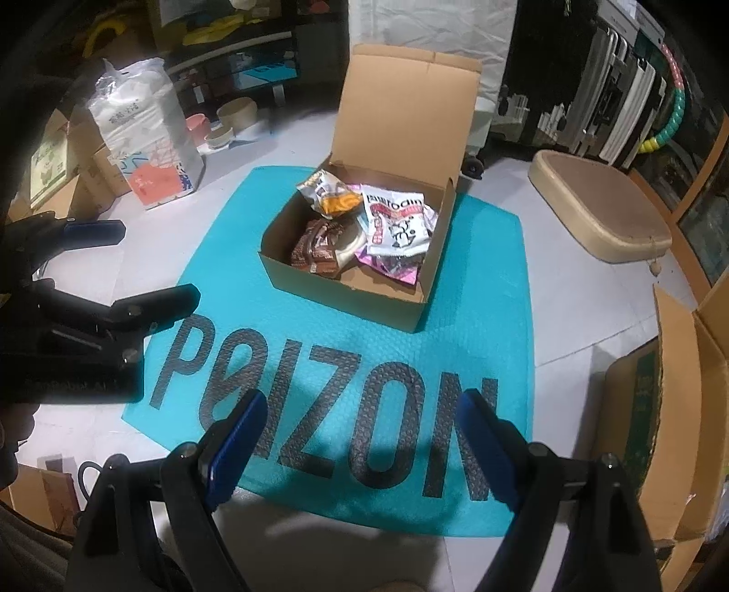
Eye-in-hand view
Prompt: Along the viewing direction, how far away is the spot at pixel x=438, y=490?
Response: 0.298 metres

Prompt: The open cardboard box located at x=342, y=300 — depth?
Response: 0.387 metres

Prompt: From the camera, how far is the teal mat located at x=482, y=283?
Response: 0.443 metres

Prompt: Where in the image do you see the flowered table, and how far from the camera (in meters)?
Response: I don't see the flowered table anywhere in the frame.

